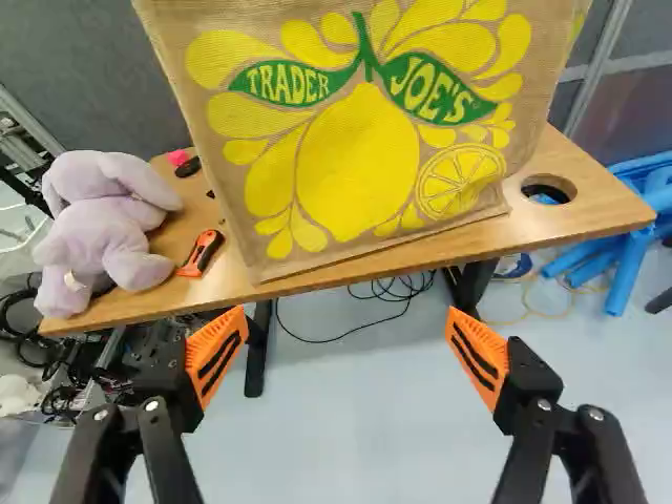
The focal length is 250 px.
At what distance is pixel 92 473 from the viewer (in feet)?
0.262

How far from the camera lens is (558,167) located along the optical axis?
1.434 feet

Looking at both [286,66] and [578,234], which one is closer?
[286,66]

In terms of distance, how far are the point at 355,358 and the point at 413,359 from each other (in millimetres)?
219

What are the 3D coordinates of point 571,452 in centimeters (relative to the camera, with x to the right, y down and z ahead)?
(9.6, 8.1, 10.2)

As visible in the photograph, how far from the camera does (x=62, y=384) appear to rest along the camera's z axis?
710mm

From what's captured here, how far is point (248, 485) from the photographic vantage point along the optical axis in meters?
0.794

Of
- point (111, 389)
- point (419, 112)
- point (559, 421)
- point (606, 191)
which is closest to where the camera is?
point (559, 421)

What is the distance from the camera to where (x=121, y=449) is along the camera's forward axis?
10.2cm

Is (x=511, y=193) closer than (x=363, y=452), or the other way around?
(x=511, y=193)

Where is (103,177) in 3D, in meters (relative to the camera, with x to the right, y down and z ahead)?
(-0.432, -0.149, 0.439)

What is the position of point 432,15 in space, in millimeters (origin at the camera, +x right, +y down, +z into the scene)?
(89, -254, 253)

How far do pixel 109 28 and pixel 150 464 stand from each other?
1037 mm

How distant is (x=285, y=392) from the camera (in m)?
0.951

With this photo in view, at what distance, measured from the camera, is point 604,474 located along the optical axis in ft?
0.258

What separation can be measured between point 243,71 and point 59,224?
400 mm

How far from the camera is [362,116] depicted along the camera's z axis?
12.24 inches

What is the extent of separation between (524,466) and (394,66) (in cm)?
35.9

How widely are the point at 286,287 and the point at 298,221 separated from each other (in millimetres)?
104

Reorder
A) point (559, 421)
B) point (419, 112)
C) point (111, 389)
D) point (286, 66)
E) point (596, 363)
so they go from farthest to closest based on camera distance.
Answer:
1. point (596, 363)
2. point (111, 389)
3. point (419, 112)
4. point (286, 66)
5. point (559, 421)

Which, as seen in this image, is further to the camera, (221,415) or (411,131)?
(221,415)

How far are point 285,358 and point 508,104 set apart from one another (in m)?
1.042

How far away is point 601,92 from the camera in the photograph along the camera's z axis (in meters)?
0.836
